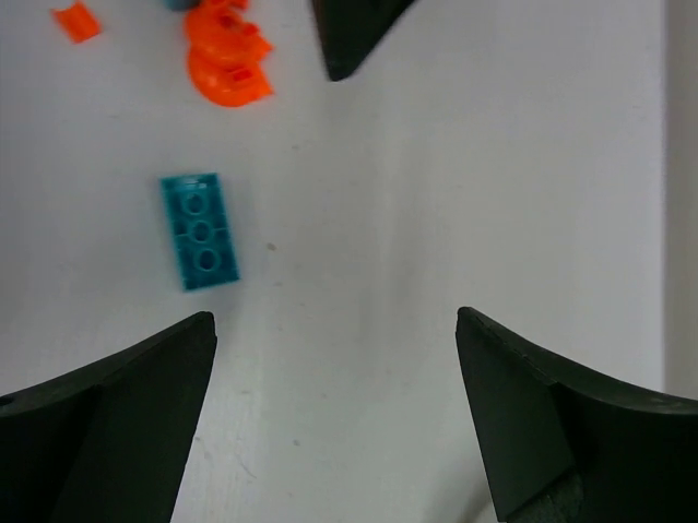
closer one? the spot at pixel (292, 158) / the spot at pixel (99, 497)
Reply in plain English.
That's the spot at pixel (99, 497).
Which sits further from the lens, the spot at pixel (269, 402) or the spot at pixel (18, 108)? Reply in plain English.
That would be the spot at pixel (269, 402).
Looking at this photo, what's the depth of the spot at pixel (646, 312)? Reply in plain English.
Its depth is about 48.8cm.
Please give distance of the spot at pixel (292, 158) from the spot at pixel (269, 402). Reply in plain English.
Around 16.1cm.
